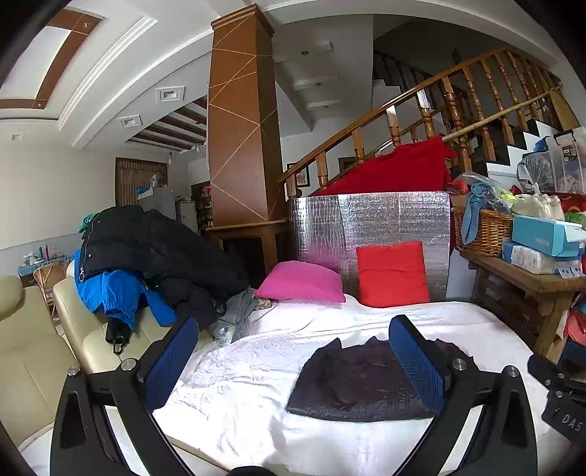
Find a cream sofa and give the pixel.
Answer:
(33, 362)

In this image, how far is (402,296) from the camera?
1.05m

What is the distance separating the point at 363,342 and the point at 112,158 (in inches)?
195.19

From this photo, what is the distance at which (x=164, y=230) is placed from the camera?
0.76 metres

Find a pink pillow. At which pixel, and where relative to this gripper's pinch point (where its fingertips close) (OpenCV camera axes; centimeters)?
[302,282], offset (4.7, 10.3, 86.3)

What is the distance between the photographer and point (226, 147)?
123.1cm

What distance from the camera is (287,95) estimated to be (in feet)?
9.45

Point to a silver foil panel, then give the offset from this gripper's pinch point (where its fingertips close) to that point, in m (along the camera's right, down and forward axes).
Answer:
(370,227), offset (0.468, -0.176, 1.155)

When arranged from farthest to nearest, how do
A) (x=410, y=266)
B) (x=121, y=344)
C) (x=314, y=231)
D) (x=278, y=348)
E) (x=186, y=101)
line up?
1. (x=186, y=101)
2. (x=314, y=231)
3. (x=410, y=266)
4. (x=278, y=348)
5. (x=121, y=344)

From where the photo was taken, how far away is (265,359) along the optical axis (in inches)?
28.40

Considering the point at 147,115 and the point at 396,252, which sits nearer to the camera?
the point at 396,252

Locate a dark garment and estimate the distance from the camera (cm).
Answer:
[360, 380], 47.4 cm

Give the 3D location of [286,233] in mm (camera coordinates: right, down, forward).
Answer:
(-30, -112, 1437)

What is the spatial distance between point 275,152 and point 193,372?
1322 mm

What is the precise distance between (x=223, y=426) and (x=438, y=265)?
1.35 metres

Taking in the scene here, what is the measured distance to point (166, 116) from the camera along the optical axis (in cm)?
288.7

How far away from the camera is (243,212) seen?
1.27 metres

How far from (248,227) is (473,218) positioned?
1167 mm

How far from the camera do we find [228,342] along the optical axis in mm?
831

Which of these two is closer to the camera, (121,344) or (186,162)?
(121,344)

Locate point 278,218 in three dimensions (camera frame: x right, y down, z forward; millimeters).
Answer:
(-82, -200, 1363)

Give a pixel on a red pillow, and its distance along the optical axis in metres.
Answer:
[392,274], 1.142 metres

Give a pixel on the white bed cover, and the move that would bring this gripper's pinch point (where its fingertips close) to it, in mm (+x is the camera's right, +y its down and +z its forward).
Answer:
(241, 369), offset (-164, 358, 528)
